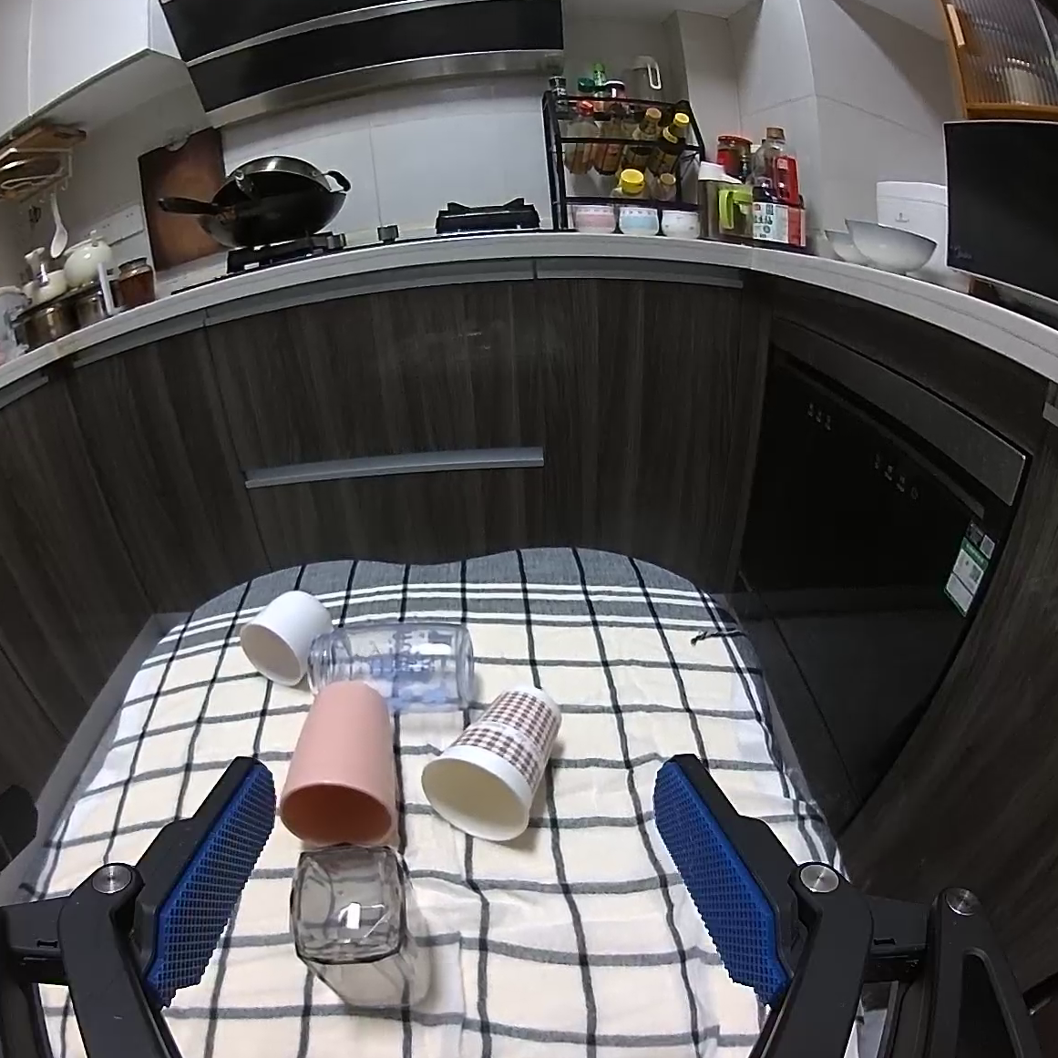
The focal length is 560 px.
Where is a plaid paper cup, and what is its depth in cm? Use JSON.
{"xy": [493, 762], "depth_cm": 32.3}
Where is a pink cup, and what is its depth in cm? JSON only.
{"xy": [338, 771], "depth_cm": 32.4}
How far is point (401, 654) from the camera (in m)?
0.421
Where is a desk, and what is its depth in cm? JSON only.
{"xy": [593, 1017], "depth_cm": 24.7}
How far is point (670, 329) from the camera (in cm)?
83.2
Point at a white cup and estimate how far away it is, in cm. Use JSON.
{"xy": [283, 639], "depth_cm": 45.1}
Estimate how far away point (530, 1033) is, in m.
0.243
